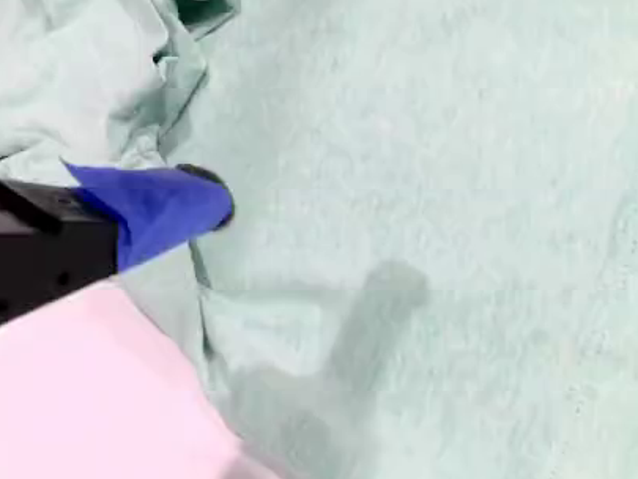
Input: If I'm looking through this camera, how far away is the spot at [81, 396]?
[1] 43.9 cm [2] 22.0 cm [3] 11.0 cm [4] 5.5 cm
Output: 2
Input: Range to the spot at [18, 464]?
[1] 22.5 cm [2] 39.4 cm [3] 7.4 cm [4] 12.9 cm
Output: 1
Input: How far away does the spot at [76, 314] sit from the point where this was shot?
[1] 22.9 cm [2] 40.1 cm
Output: 1
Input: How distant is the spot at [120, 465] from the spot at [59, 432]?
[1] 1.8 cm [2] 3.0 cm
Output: 2
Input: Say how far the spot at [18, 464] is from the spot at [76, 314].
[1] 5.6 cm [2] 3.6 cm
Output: 1
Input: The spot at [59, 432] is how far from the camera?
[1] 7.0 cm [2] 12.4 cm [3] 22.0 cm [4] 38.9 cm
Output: 3
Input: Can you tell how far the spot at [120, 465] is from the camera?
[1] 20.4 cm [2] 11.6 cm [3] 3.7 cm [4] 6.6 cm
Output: 1
